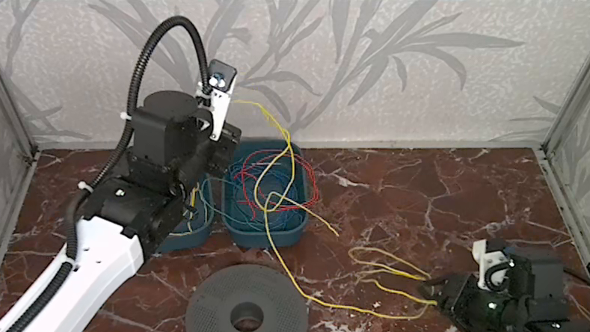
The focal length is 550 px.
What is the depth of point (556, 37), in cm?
108.2
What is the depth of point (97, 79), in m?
1.145
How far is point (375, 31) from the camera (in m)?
1.065
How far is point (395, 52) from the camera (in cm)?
110.5
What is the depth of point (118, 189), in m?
0.566
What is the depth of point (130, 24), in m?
1.042
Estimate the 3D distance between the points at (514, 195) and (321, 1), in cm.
56.8
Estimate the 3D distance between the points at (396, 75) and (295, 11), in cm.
26.4
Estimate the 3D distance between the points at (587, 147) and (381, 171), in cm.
43.3
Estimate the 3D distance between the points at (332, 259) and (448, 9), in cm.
51.8
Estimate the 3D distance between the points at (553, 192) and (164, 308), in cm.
84.9
